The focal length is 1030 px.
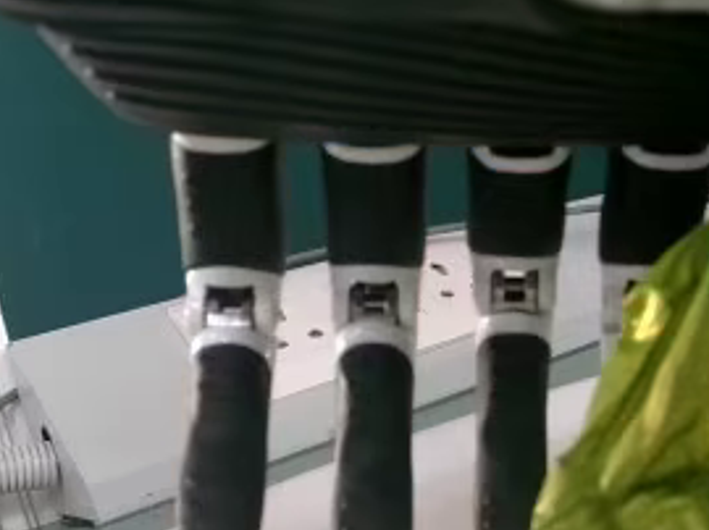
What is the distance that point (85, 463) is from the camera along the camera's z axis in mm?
373

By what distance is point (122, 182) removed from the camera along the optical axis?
1.571 ft

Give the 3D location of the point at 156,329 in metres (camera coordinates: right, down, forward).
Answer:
(-0.087, 0.028, 0.444)

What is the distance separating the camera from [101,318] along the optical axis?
444 millimetres

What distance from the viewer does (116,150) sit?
483 mm

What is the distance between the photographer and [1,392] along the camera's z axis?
42.3cm

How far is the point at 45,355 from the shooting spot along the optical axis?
16.56 inches

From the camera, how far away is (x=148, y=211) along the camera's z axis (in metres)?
0.481

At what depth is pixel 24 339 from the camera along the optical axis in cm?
43.0

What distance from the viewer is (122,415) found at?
396mm
